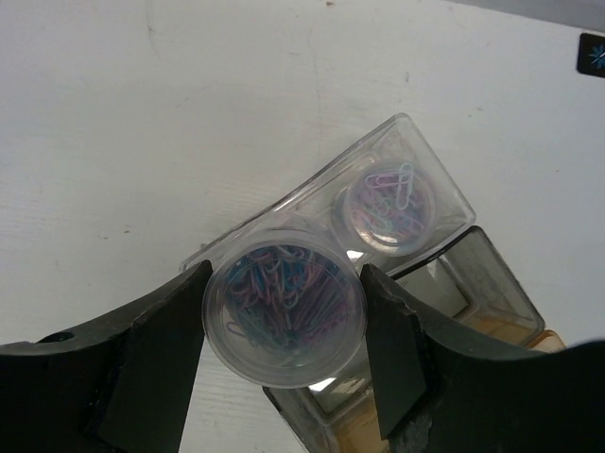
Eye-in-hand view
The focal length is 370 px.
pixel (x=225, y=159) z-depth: 10.6 in
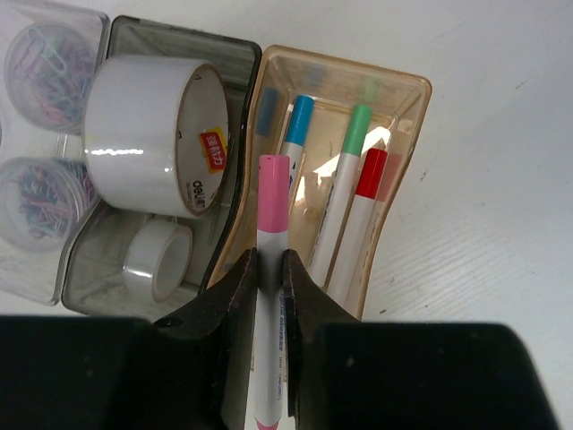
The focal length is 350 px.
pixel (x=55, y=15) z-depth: 7.3 in
